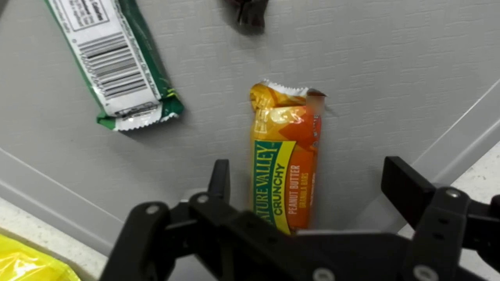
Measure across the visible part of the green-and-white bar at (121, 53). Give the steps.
True size ≈ 4.3 cm
Edges: (80, 71), (153, 40)
Size in the image = √((153 − 80)² + (71 − 40)²) = 79 px
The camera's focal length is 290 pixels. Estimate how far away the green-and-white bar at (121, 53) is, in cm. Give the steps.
Distance from the camera = focal length × true size ÷ size in the image = 290 × 4.3 ÷ 79 = 15.8 cm
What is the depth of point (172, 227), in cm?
10.4
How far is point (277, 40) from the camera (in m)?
0.174
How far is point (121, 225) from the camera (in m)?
0.212
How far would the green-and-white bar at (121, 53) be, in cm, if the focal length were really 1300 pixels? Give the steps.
Distance from the camera = focal length × true size ÷ size in the image = 1300 × 4.3 ÷ 79 = 70.8 cm
